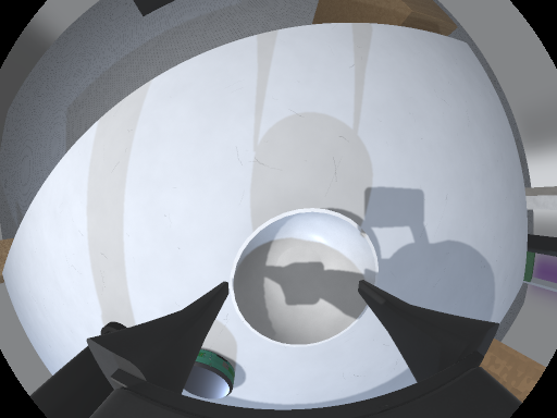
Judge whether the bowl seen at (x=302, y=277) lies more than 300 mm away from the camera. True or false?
false
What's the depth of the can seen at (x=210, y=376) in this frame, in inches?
6.5 in
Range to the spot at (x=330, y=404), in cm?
21.4 cm
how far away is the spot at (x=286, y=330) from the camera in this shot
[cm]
16.7 cm
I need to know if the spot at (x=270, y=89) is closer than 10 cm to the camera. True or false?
false
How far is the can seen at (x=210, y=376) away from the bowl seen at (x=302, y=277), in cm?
17.5 cm
